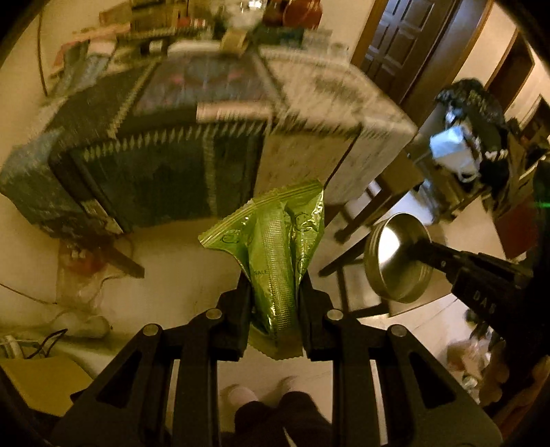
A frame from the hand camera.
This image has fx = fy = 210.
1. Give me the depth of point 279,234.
10.3 centimetres
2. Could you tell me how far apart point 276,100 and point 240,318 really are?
23.6 centimetres
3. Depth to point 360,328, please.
6.6 centimetres
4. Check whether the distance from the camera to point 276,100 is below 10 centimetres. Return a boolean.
False
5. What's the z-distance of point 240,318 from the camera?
7.5 centimetres
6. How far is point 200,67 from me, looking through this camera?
25.0 centimetres
